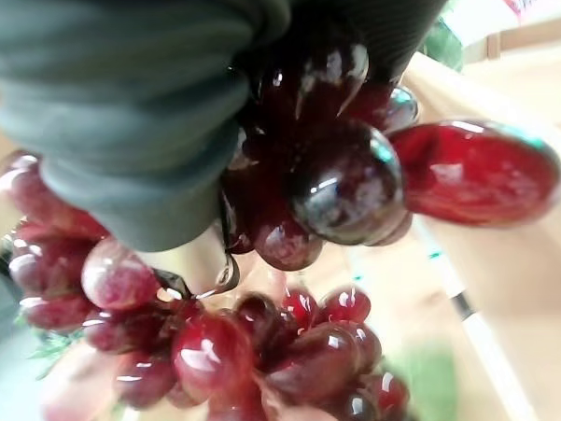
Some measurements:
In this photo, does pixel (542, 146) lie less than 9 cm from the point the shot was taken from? yes
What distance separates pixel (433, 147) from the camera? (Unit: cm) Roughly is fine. 7 cm
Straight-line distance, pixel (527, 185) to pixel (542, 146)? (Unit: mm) 10 mm
